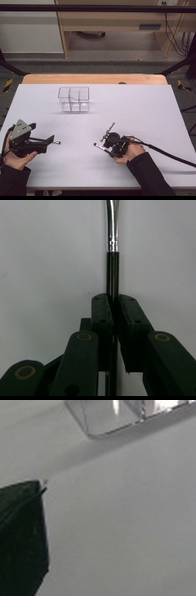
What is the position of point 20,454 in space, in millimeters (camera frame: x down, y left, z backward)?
(-31, 52, -288)

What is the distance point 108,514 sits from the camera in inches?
9.55

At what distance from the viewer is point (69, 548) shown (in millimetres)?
231

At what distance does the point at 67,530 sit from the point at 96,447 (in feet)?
0.23

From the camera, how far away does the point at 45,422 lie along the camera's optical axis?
0.31 meters

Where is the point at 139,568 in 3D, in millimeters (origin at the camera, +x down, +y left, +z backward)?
(38, -23, -216)

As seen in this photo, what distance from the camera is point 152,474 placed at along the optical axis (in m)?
0.26

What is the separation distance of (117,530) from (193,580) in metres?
0.05

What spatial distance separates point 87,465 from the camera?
27.2 centimetres

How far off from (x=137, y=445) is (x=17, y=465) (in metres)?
0.08

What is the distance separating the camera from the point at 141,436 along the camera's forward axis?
28.5 centimetres

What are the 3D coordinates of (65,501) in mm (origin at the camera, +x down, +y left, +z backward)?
(2, 19, -254)

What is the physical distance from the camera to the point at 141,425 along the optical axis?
0.29 meters

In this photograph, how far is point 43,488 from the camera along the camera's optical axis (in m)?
0.26

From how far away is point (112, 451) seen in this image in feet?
0.91

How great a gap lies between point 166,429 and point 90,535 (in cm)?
10.4

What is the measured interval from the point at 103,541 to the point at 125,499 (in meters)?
0.03
